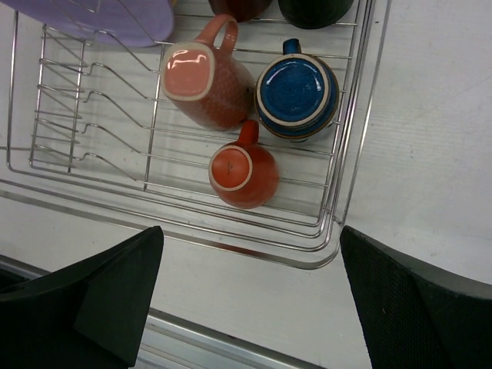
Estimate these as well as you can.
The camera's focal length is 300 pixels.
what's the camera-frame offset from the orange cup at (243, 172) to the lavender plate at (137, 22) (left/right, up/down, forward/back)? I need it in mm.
left: 104 mm, up: 147 mm, forward: 42 mm

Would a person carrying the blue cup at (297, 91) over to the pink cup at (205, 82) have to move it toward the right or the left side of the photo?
left

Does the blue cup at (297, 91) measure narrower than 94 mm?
yep

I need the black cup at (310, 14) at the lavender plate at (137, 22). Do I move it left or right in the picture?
left

